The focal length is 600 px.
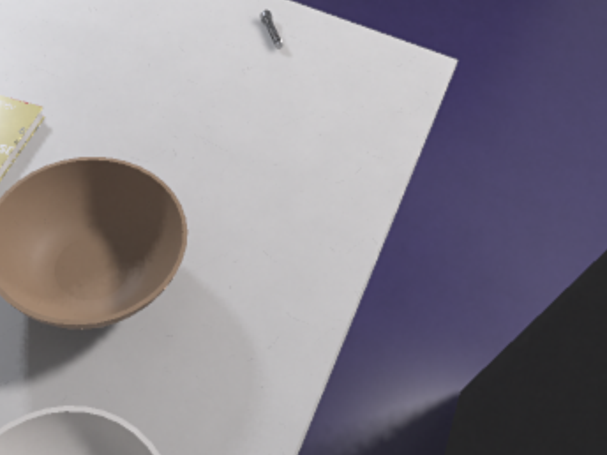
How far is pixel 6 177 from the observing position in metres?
0.444

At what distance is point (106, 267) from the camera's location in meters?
0.413

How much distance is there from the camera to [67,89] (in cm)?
51.0

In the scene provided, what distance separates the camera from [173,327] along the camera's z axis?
15.85 inches

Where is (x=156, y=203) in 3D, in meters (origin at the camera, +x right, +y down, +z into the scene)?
(-0.105, -0.017, 0.419)

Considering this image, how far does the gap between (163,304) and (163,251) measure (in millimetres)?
36

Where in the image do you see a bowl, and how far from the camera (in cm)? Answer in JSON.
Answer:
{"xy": [83, 242], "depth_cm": 42.0}

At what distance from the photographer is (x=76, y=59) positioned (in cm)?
53.5

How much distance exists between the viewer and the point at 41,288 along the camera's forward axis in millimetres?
391

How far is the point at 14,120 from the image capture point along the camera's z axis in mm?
462

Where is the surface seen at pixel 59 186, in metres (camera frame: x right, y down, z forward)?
(-0.175, -0.029, 0.411)

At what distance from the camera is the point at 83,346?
15.02 inches
